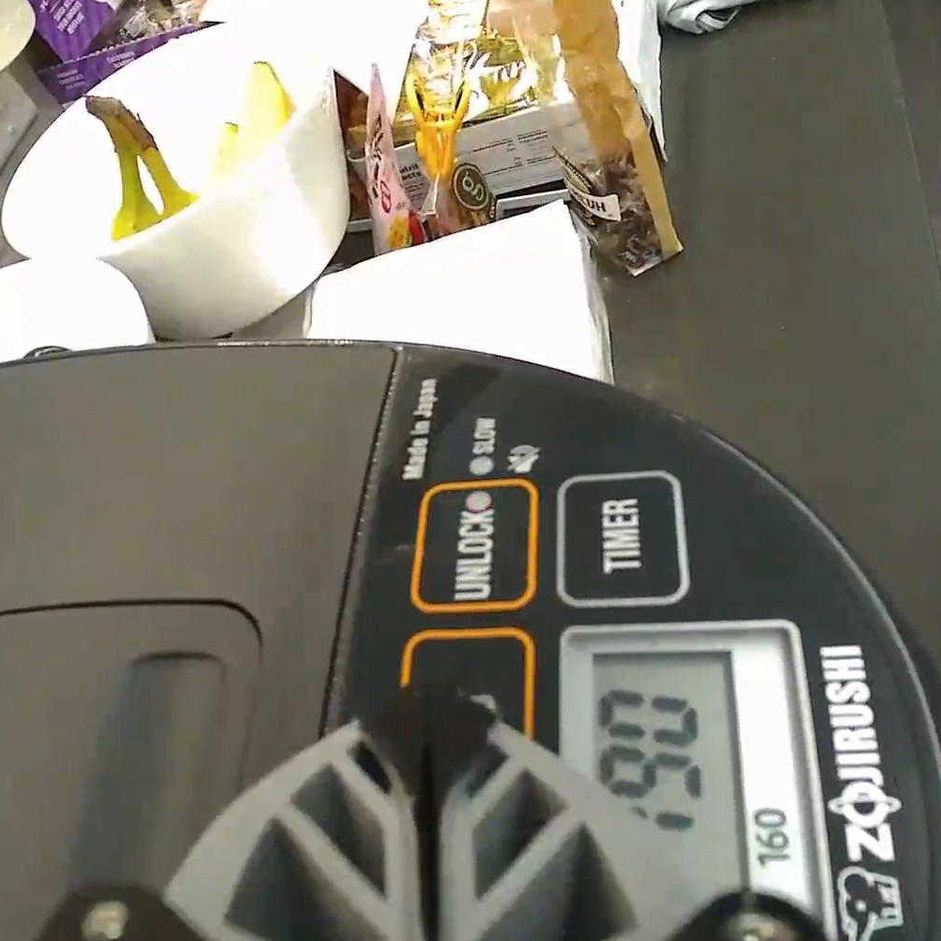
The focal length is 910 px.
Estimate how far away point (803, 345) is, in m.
0.54
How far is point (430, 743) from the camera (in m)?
0.10
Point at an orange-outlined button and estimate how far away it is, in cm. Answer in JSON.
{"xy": [495, 493], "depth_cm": 13.8}
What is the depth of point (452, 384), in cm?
15.7
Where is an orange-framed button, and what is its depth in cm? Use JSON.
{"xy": [486, 661], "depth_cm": 12.2}
